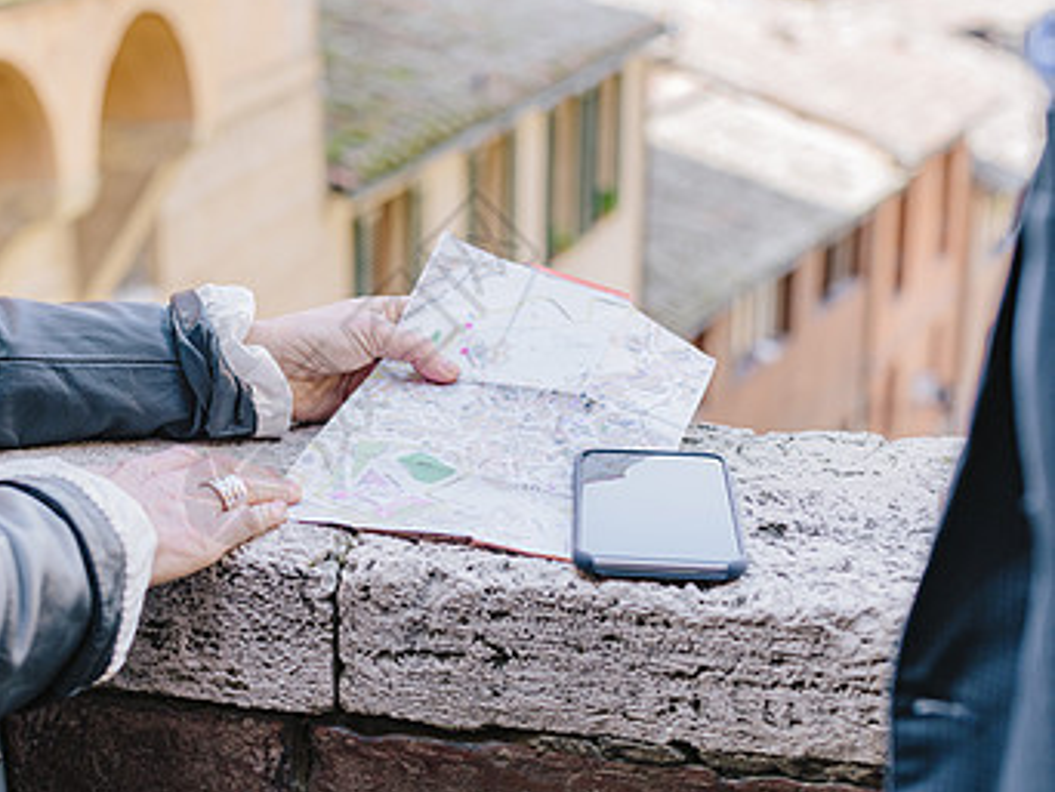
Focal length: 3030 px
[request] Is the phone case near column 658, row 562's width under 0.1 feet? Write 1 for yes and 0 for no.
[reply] 0
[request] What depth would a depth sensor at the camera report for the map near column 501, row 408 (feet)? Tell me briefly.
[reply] The map near column 501, row 408 sits about 5.3 feet away.
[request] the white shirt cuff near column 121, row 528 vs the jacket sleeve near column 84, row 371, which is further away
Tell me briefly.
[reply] Probably the jacket sleeve.
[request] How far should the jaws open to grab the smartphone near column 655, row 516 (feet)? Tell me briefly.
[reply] Just about 0.2 feet.
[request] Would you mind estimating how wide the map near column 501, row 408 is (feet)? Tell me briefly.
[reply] The map near column 501, row 408: about 0.7 feet.
